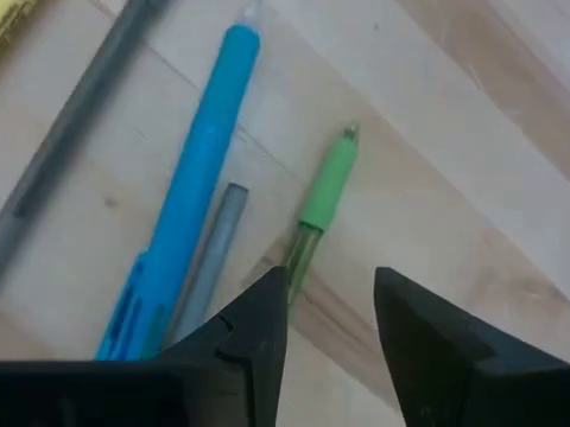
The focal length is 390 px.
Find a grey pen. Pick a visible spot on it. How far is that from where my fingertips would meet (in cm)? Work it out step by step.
Where the fingertips would meet: at (334, 282), depth ≈ 10.9 cm
Grey pen: at (57, 166), depth ≈ 12.3 cm
Forward = object depth - fingertip depth = 12.3 - 10.9 = 1.4 cm
Right of the fingertips ≈ -8.7 cm
Down from the fingertips ≈ -3.5 cm
Straight-line distance = √(forward² + right² + down²) = √(1.4² + (-8.7)² + (-3.5)²) = 9.5 cm
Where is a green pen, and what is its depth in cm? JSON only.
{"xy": [324, 195], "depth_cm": 14.3}
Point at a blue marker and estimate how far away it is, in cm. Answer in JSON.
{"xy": [192, 178], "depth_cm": 12.4}
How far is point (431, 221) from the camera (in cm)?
15.8
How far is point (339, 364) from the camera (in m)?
0.143
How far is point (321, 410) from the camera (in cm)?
14.0
